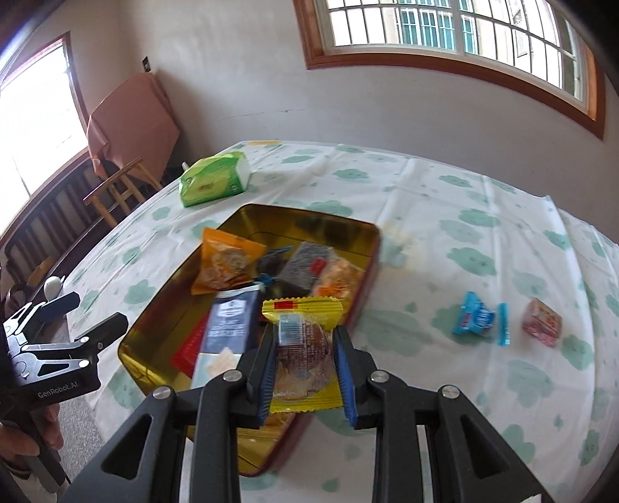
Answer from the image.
Between the point at <109, 333> and the point at <415, 278>, what's closest to the camera?
A) the point at <109, 333>
B) the point at <415, 278>
A)

The point at <460, 252> and the point at <490, 189>: distance?
A) 224 millimetres
B) 402 millimetres
A)

At what distance from the camera does the point at <278, 283> appear?
A) 227 millimetres
B) 158 millimetres
A)

Compare the depth of the point at <490, 189> and the point at <466, 365>; which is closer to the camera?
A) the point at <466, 365>
B) the point at <490, 189>
A)

distance camera the point at <460, 252>
A) 430 millimetres
B) 1312 millimetres
C) 246 millimetres
D) 751 millimetres
C)

Estimate the camera's range to the point at <174, 108>.
A) 428 millimetres
B) 837 millimetres
C) 1637 millimetres
D) 3204 millimetres
C)

